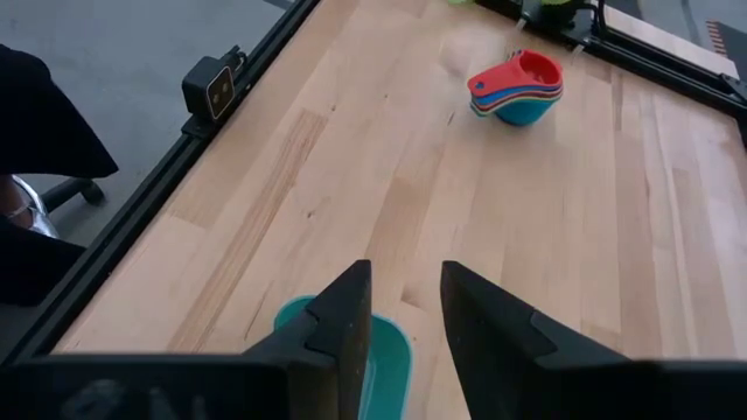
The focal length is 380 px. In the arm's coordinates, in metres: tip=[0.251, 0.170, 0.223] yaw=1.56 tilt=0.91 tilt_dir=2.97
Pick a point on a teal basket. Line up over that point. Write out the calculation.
Teal basket: at (390, 351)
Spot straight below the gripper: (324, 375)
Offset right in the image: about 0.047 m
Offset up in the image: about 0.015 m
Image right, in the arm's axes = (cos(yaw), sin(yaw)) = (cos(1.56), sin(1.56)) = (0.011, 1.000)
Image up, in the arm's axes = (-sin(yaw), cos(yaw)) = (-1.000, 0.011)
Move = offset right * image right + offset up * image up = 0.047 * (0.011, 1.000) + 0.015 * (-1.000, 0.011) = (-0.014, 0.047) m
New position = tip + move = (0.251, 0.170) + (-0.014, 0.047) = (0.237, 0.217) m
Length of the move = sqrt((-0.014)^2 + 0.047^2) = 0.049 m
Lined up before the move (within 0.02 m)? 0.049 >= 0.02, so no
